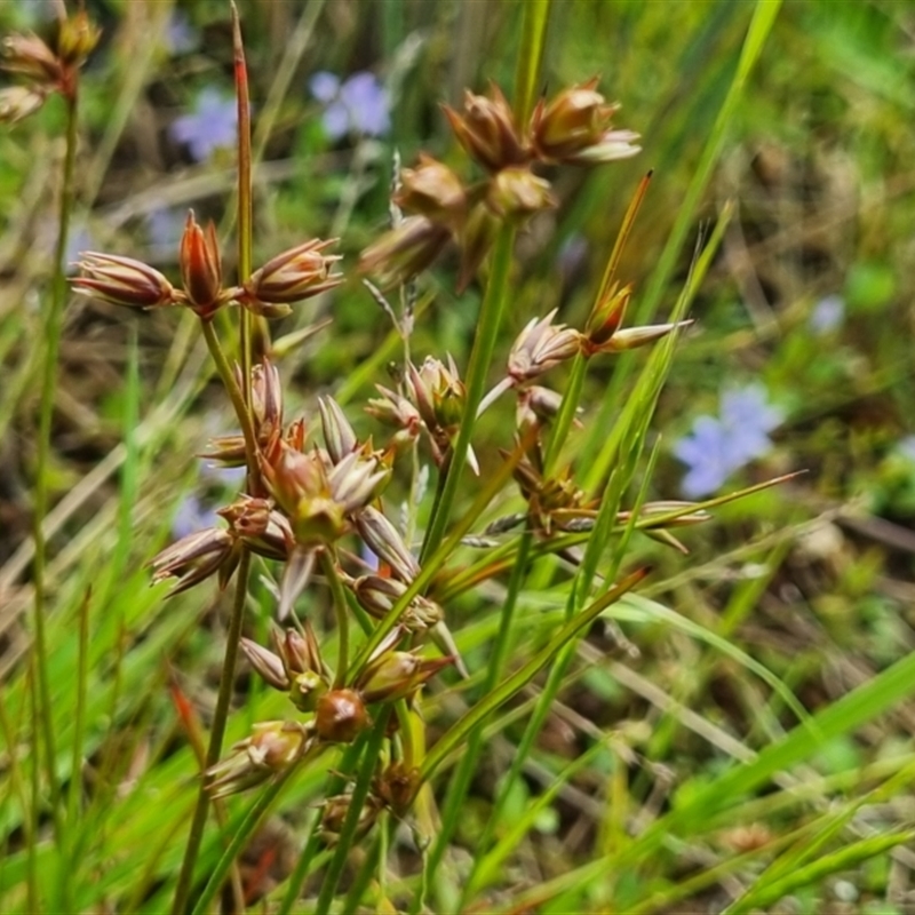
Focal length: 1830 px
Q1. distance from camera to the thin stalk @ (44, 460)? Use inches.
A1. 4.3

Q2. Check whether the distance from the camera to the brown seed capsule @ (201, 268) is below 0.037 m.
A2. No.

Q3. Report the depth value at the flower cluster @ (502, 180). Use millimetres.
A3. 70

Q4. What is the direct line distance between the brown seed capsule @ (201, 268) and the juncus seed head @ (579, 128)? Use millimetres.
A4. 20

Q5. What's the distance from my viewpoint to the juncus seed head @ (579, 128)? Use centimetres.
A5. 7.2

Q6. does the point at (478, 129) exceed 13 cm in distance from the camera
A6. No.

